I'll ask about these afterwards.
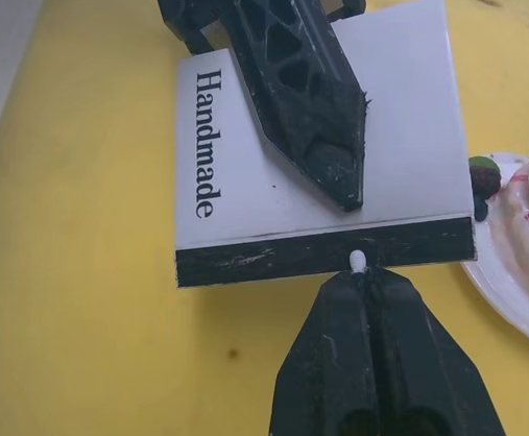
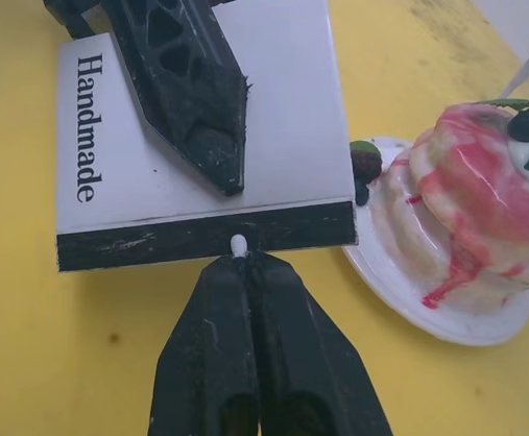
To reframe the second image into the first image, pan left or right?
left
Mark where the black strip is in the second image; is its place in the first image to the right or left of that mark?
right
